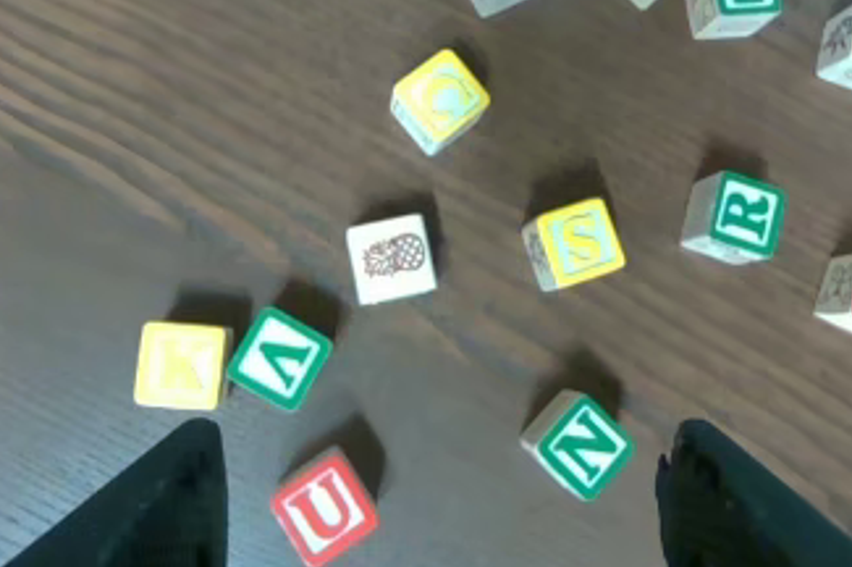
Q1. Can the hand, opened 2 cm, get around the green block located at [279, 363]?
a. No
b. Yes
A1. a.

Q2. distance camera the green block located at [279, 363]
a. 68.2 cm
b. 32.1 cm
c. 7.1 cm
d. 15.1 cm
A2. b.

